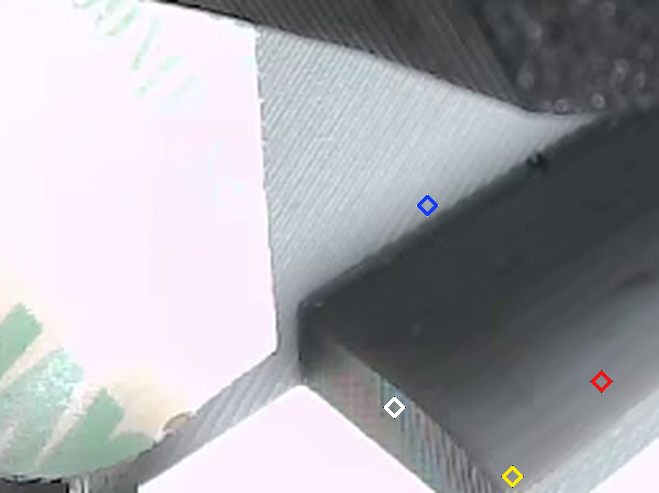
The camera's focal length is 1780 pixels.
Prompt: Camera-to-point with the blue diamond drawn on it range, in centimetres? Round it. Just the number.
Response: 13

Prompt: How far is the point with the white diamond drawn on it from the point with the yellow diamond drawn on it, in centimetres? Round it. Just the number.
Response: 1

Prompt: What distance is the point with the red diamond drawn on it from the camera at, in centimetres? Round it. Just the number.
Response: 12

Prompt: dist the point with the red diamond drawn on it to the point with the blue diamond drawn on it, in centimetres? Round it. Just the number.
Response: 2

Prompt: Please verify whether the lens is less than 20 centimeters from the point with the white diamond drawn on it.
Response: Yes.

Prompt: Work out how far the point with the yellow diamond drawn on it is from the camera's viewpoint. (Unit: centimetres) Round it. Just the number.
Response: 11

